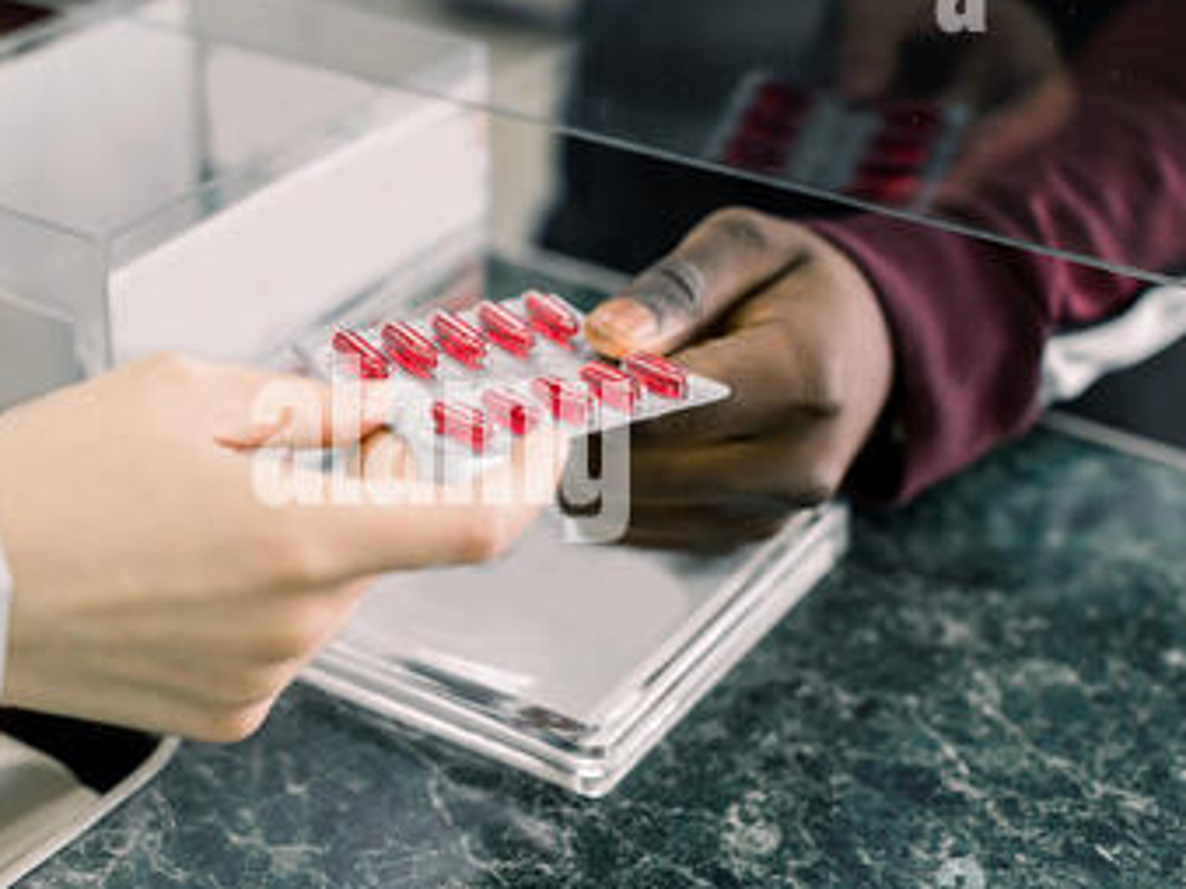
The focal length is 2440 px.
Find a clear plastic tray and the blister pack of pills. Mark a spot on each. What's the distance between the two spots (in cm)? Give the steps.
Clear plastic tray: pixel (561, 614), depth ≈ 76.4 cm
Blister pack of pills: pixel (505, 376), depth ≈ 67.9 cm
Difference in the image plane ≈ 7.3 cm
Depth difference = 76.4 − 67.9 = 8.5 cm
Total distance = √(difference in the image plane² + depth difference²) = √(7.3² + 8.5²) = 11.2 cm
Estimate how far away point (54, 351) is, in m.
0.747
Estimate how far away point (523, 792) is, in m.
0.717
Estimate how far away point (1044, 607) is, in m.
0.793
